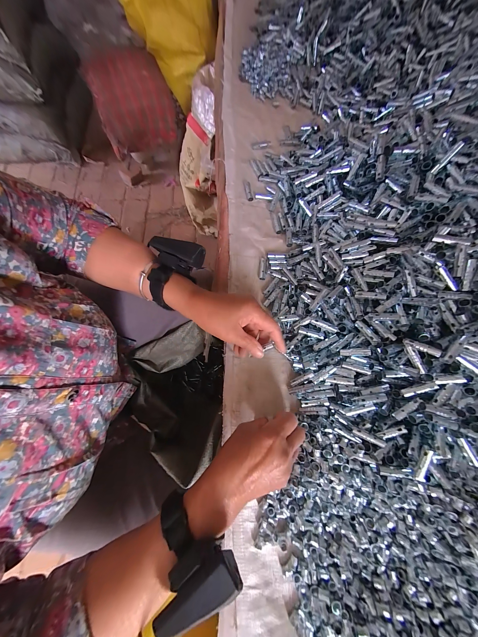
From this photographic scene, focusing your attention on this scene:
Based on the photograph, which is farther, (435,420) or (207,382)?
(207,382)

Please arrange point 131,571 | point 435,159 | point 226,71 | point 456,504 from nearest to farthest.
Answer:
1. point 131,571
2. point 456,504
3. point 435,159
4. point 226,71

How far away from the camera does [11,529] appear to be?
0.178 m

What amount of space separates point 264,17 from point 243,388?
827mm

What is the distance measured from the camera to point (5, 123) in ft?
2.360

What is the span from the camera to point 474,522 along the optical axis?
0.237 metres

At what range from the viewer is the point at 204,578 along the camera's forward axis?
0.174 meters

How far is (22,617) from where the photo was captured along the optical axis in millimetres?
178

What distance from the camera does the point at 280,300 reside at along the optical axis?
355 millimetres

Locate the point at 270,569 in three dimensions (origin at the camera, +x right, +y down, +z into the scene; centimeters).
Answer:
(4.1, 32.7, 26.5)

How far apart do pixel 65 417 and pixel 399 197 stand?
53.5 cm

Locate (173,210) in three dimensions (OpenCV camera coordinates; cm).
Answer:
(-29.2, -48.7, 91.6)

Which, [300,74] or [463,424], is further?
[300,74]

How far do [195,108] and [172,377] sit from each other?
2.619 feet

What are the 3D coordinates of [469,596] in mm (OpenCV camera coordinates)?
(264, 318, 234)

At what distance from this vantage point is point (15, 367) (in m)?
0.177

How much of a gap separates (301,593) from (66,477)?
0.317 metres

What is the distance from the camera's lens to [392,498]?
26.5 cm

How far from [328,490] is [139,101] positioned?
1108 mm

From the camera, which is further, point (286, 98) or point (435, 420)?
point (286, 98)

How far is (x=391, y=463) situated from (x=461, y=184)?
1.253ft

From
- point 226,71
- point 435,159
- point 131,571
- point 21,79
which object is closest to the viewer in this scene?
point 131,571

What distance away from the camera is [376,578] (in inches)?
10.11
